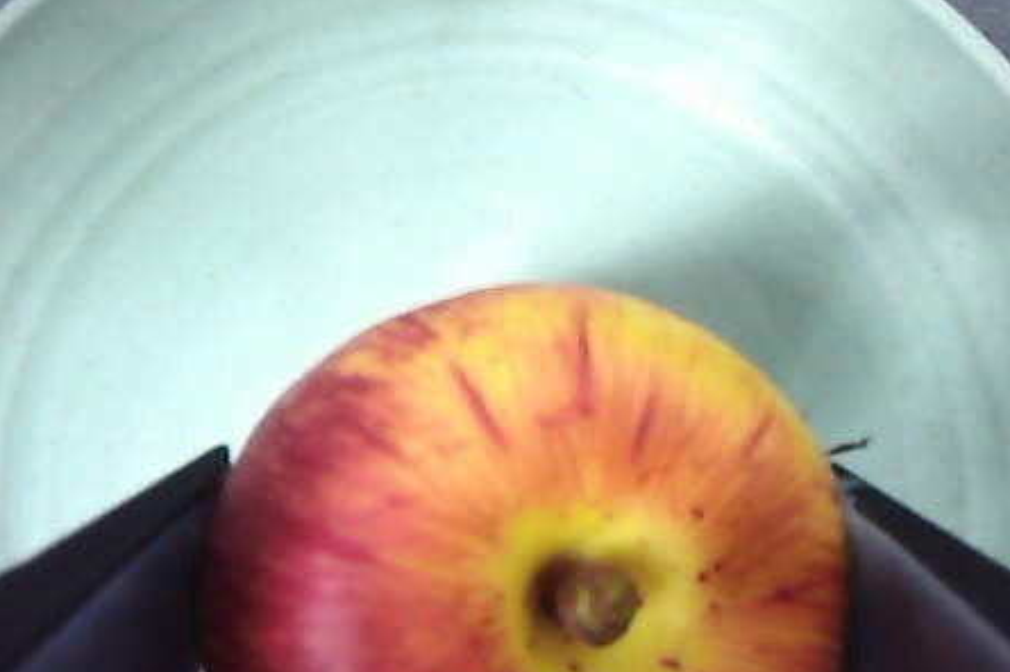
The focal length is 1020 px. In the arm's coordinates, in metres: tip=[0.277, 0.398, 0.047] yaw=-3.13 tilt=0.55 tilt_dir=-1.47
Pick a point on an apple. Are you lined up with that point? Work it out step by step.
Apple: at (536, 509)
Spot straight below the gripper: (521, 476)
Error right in the image ~ 0.003 m
Error up in the image ~ -0.003 m
Image right, in the arm's axes = (cos(yaw), sin(yaw)) = (cos(-3.13), sin(-3.13)) = (-1.000, -0.012)
Image up, in the arm's axes = (-sin(yaw), cos(yaw)) = (0.012, -1.000)
Move = error right * image right + error up * image up = 0.003 * (-1.000, -0.012) + (-0.003) * (0.012, -1.000) = (-0.003, 0.003) m
Target = tip + move = (0.277, 0.398) + (-0.003, 0.003) = (0.274, 0.401) m
Length of the move = sqrt((-0.003)**2 + 0.003**2) = 0.004 m
Lined up (within 0.02 m)? 0.004 < 0.02, so yes
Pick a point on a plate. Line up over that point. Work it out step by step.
Plate: at (375, 76)
Spot straight below the gripper: (521, 476)
Error right in the image ~ -0.026 m
Error up in the image ~ 0.065 m
Image right, in the arm's axes = (cos(yaw), sin(yaw)) = (cos(-3.13), sin(-3.13)) = (-1.000, -0.012)
Image up, in the arm's axes = (-sin(yaw), cos(yaw)) = (0.012, -1.000)
Move = error right * image right + error up * image up = -0.026 * (-1.000, -0.012) + 0.065 * (0.012, -1.000) = (0.027, -0.065) m
Target = tip + move = (0.277, 0.398) + (0.027, -0.065) = (0.304, 0.333) m
Length of the move = sqrt(0.027**2 + (-0.065)**2) = 0.070 m
Lined up already (within 0.02 m)? 0.070 >= 0.02, so no
